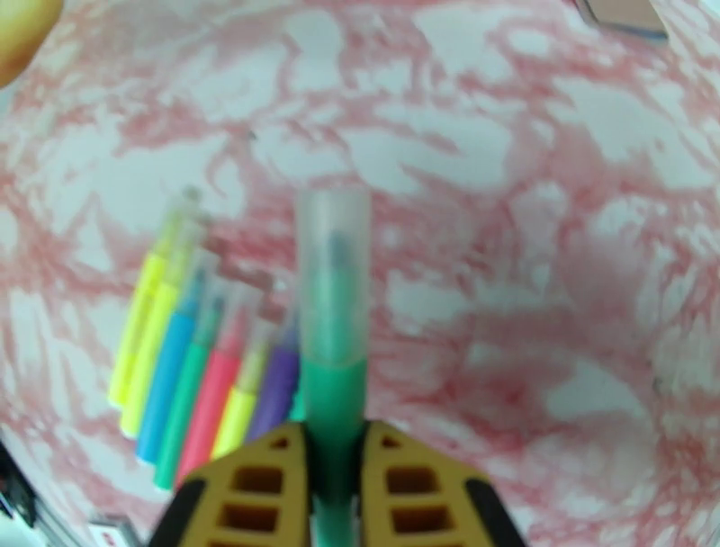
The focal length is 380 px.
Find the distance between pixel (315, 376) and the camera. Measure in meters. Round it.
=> Approximately 0.08 meters.
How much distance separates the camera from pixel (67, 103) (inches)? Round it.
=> That's 10 inches.
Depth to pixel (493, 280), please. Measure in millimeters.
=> Its depth is about 161 millimeters.
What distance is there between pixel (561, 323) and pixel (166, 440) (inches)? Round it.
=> Straight line: 8 inches.
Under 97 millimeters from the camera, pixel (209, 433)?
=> no
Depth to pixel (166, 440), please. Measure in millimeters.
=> Approximately 167 millimeters.
